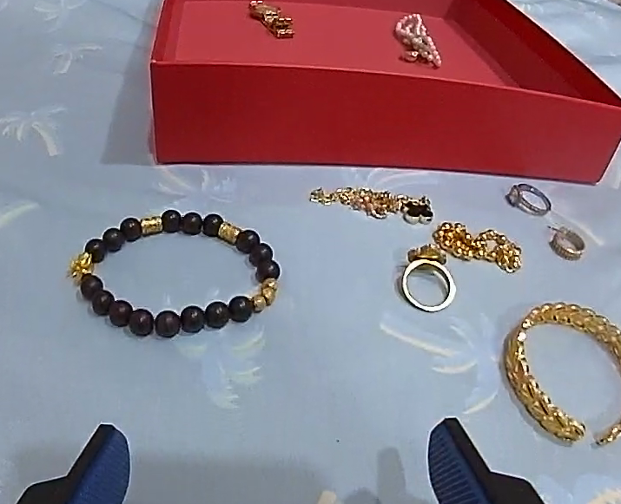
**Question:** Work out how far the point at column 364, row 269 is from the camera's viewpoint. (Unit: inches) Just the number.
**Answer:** 7.7

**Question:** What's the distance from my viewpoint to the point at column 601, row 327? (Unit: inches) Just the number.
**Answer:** 7.3

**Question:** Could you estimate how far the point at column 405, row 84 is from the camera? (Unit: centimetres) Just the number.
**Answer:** 21.6

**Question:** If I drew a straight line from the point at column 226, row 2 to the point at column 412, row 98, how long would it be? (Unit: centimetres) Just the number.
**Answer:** 24.3

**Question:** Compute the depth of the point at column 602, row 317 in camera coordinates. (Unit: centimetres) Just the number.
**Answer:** 18.8

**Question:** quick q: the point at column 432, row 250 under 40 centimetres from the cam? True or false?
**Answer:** True.

